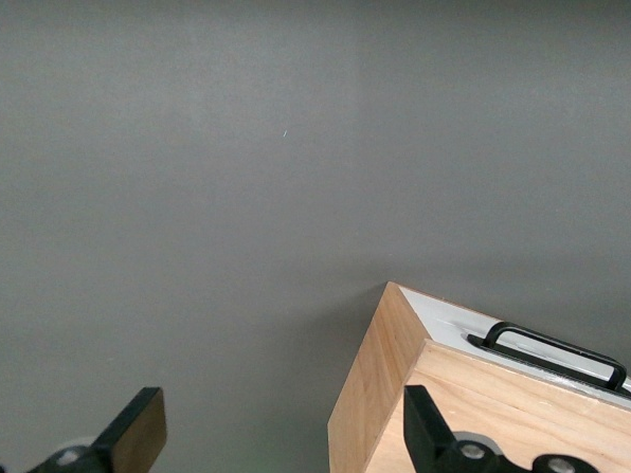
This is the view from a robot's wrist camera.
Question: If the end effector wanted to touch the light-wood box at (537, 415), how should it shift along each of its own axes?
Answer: right: 9.5 in, down: 4.7 in and forward: 9.5 in

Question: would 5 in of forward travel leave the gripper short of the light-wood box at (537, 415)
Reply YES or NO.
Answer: YES

